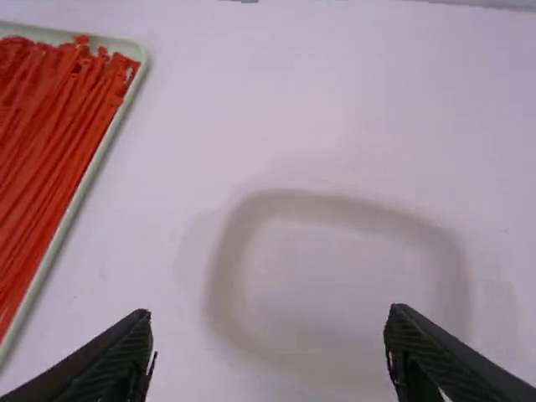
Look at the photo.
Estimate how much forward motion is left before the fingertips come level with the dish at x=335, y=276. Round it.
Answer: Around 15 centimetres to go.
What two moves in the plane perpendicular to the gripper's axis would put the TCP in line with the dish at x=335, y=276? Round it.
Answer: Move 5 centimetres to the right and 10 centimetres down.
